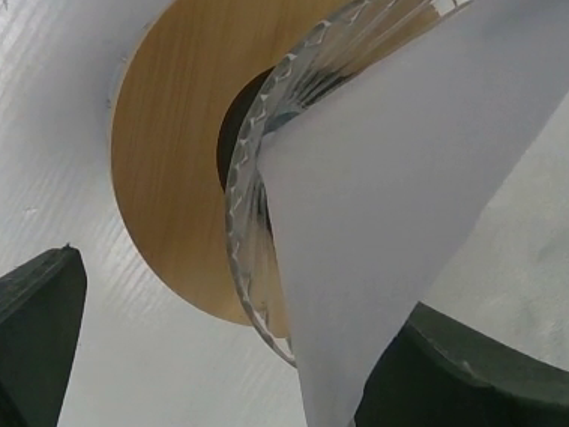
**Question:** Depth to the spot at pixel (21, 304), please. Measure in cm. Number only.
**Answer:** 10.2

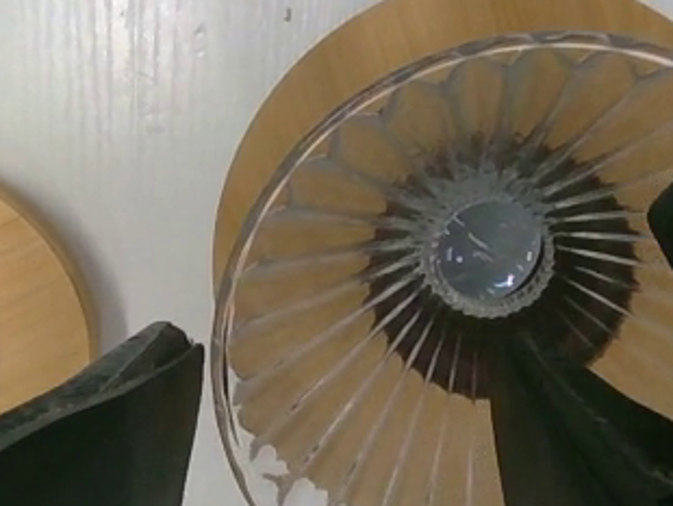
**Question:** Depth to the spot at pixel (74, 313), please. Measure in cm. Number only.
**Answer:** 26.3

